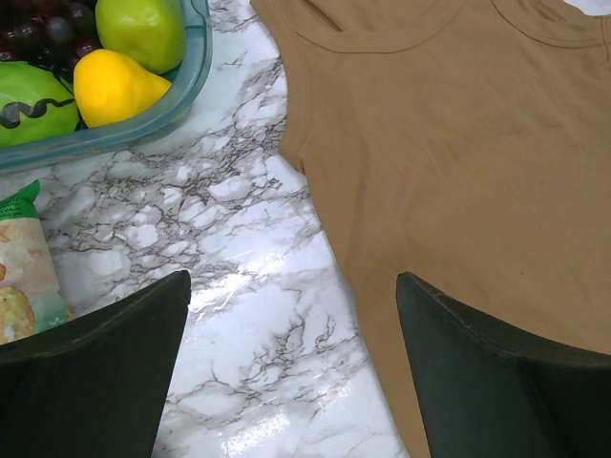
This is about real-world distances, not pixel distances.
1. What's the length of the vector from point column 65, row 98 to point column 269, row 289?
Approx. 23.6 centimeters
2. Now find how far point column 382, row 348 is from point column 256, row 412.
Approx. 12.8 centimeters
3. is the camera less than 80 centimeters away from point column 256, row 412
Yes
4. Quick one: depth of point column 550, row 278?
Approx. 34.8 centimeters
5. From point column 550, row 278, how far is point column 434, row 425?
Approx. 30.8 centimeters
